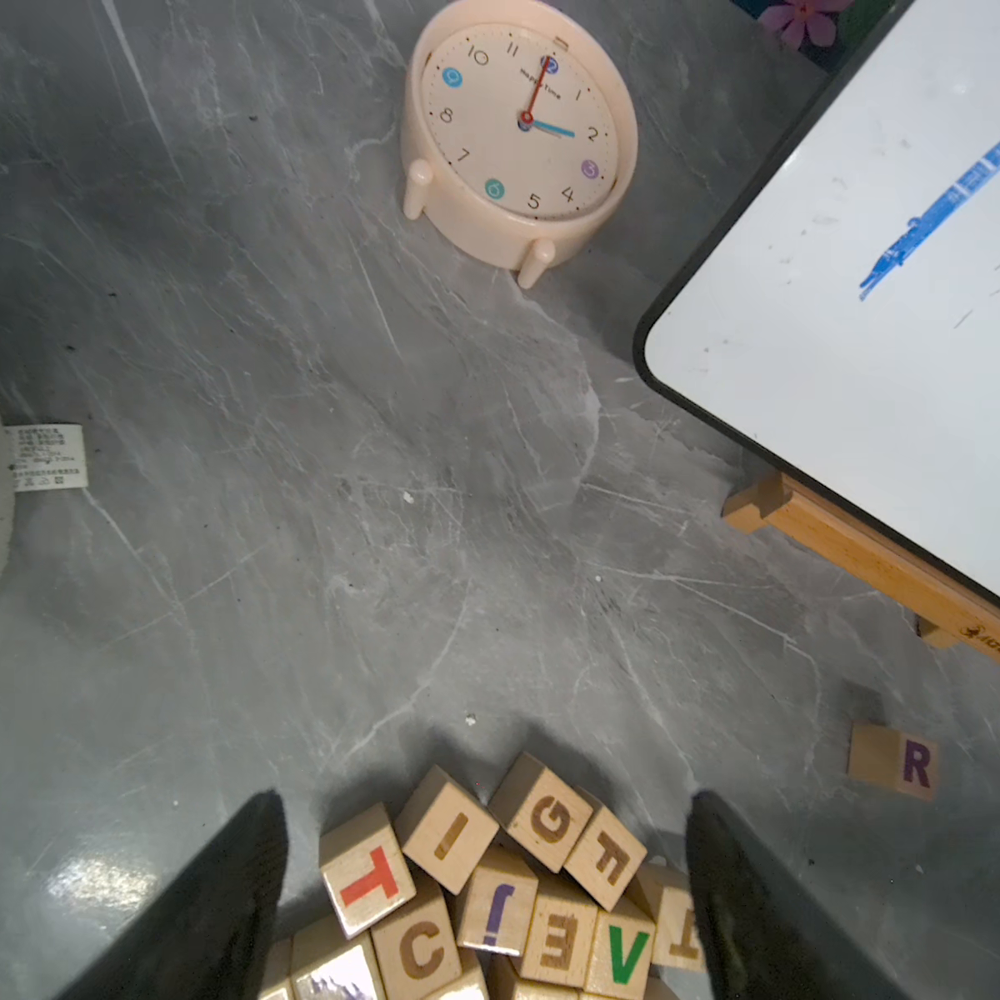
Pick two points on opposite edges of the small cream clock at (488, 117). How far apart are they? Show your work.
Real size ≈ 11.9 cm
Opposite edges: (409, 69), (622, 198)
Size in pixels = √((622 - 409)² + (198 - 69)²) = 249 px
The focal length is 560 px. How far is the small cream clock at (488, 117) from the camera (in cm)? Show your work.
Depth = focal length × real size / size in pixels = 560 × 11.9 / 249 = 26.8 cm
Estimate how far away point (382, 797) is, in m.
0.248
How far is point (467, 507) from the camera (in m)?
0.281
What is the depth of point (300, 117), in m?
0.286
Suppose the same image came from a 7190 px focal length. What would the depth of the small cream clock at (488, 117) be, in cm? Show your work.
Depth = focal length × real size / size in pixels = 7190 × 11.9 / 249 = 343.6 cm
